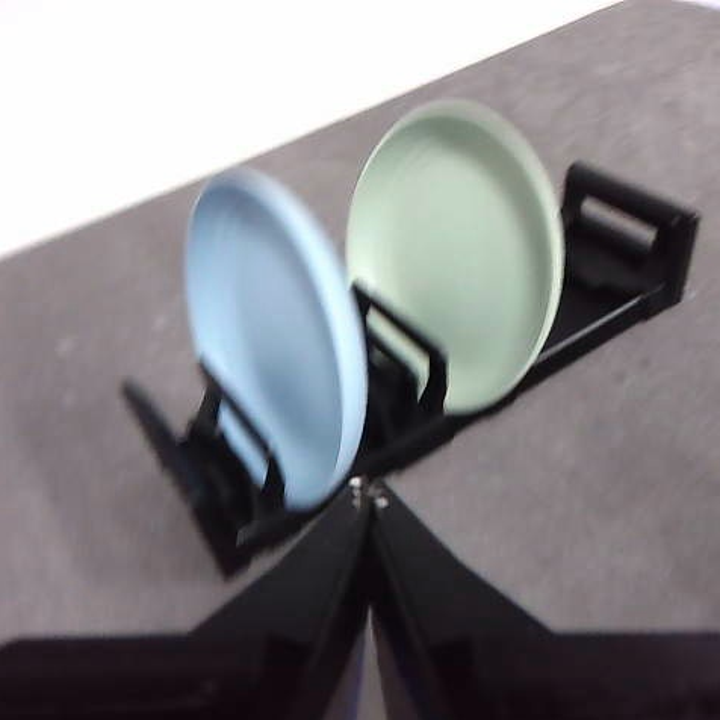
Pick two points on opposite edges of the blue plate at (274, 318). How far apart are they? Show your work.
True size: about 18.5 cm
Edge pixels: (208, 181), (346, 471)
Apparent size = sqrt((346 - 208)^2 + (471 - 181)^2) = 321 px
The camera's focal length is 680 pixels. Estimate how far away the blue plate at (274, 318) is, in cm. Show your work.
Depth = focal length * true size / apparent size = 680 * 18.5 / 321 = 39.2 cm
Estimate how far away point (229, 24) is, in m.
0.734
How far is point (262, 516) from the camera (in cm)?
41.6
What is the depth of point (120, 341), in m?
0.597
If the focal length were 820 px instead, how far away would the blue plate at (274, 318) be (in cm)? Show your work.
Depth = focal length * true size / apparent size = 820 * 18.5 / 321 = 47.3 cm
